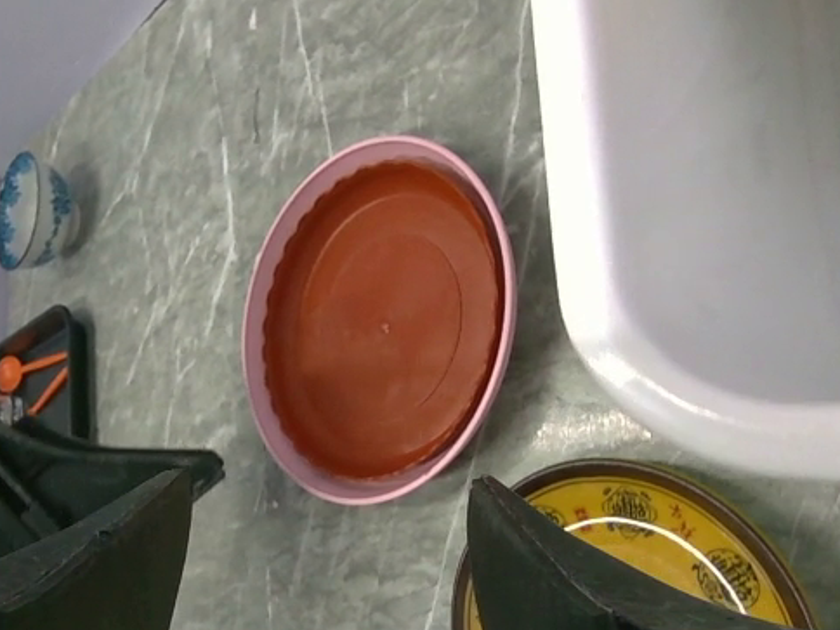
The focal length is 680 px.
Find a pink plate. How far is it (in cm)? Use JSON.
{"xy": [347, 492], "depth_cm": 37.0}
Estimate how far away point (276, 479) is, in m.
0.453
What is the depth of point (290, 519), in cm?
44.2
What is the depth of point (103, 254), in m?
0.659
